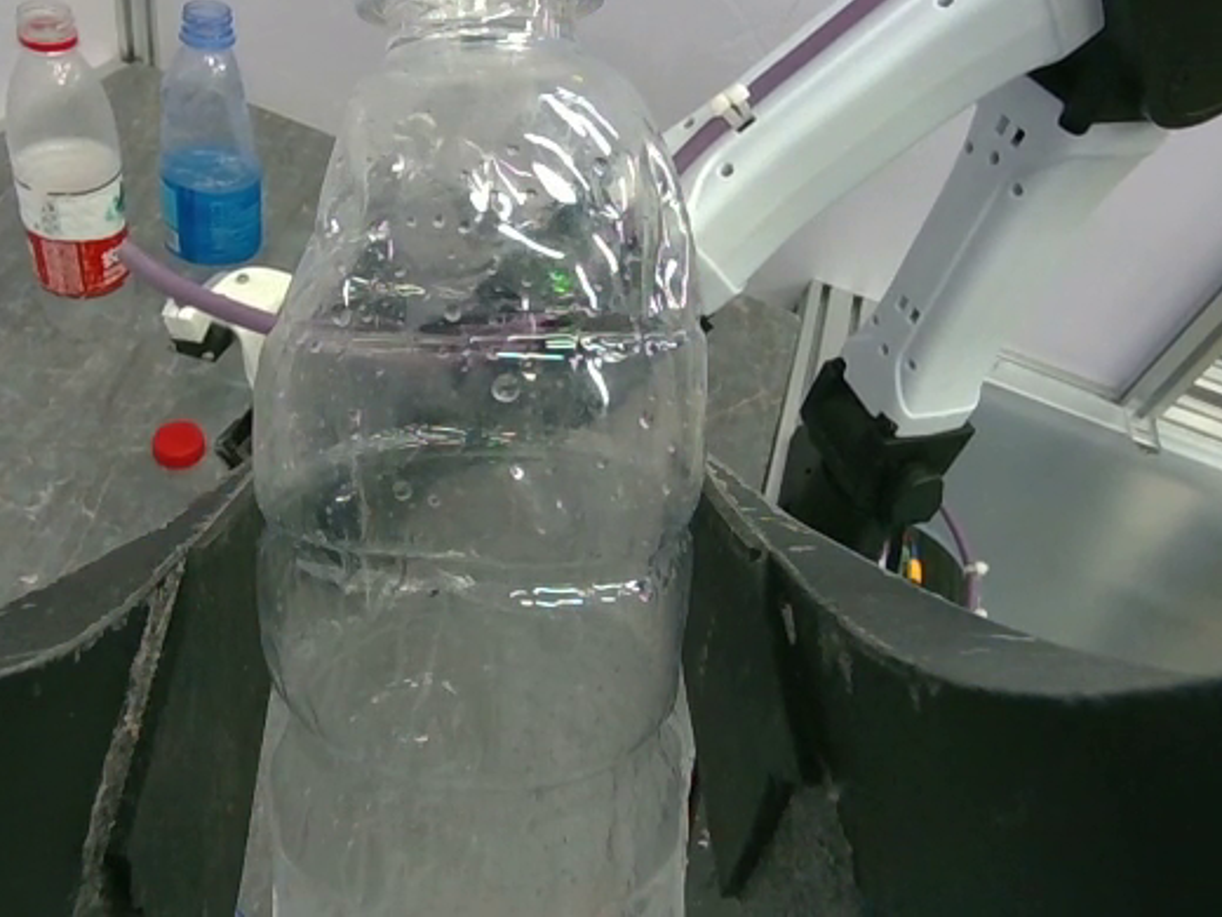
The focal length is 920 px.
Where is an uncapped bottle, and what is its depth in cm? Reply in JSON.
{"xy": [475, 377], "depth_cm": 9.6}
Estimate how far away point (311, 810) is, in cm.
11.0
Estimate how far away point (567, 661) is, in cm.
10.1
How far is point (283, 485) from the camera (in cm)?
10.5
